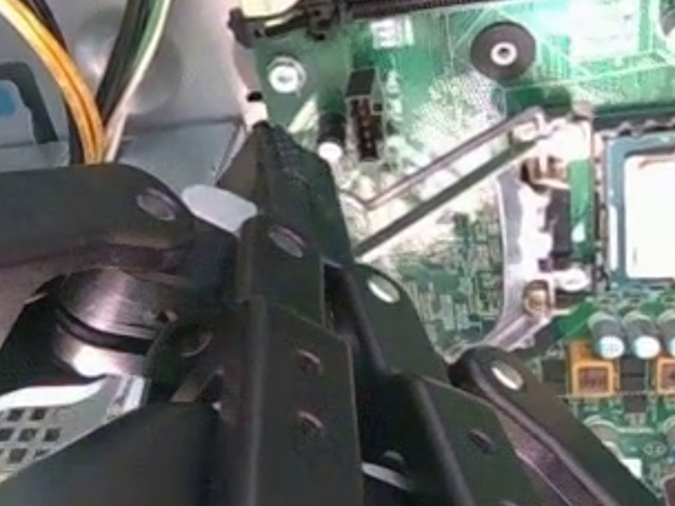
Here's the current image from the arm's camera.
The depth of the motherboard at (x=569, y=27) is 17 cm.
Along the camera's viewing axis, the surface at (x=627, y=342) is 22 cm out.
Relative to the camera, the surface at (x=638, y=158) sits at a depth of 18 cm.
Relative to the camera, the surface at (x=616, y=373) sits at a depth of 22 cm.
